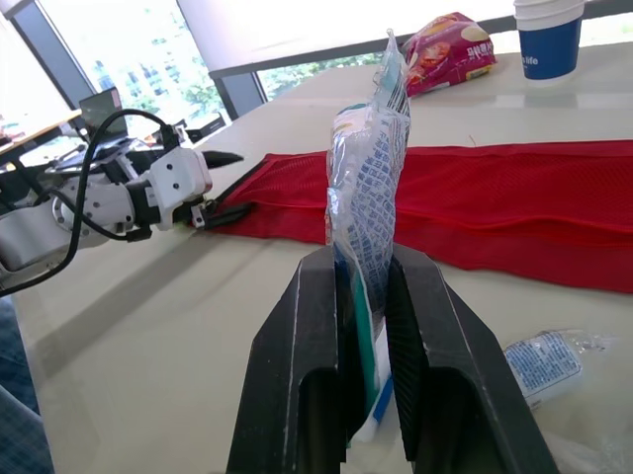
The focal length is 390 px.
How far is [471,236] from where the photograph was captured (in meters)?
0.30

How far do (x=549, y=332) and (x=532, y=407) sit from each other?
0.04 meters

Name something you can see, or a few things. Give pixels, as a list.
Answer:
- clear packet (368,148)

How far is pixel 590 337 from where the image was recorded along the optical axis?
7.94 inches

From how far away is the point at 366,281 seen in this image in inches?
2.97

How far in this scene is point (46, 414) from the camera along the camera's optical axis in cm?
31.9

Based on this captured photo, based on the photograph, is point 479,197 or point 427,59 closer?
point 479,197

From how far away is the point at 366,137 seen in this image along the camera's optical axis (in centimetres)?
7.9

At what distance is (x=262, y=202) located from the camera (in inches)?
17.84

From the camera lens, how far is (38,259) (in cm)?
35.4

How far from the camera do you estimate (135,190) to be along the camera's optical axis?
0.41 meters

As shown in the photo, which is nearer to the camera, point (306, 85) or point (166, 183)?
point (166, 183)

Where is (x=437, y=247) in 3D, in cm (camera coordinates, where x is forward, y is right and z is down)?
(30.3, 9.5, 0.7)

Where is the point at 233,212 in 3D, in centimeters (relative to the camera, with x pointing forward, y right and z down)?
(45.7, -9.8, -3.0)

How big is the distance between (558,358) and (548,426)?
0.03 meters

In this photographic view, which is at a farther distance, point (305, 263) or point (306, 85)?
point (306, 85)

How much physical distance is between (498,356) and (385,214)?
0.107 ft

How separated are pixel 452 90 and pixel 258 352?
0.60 metres
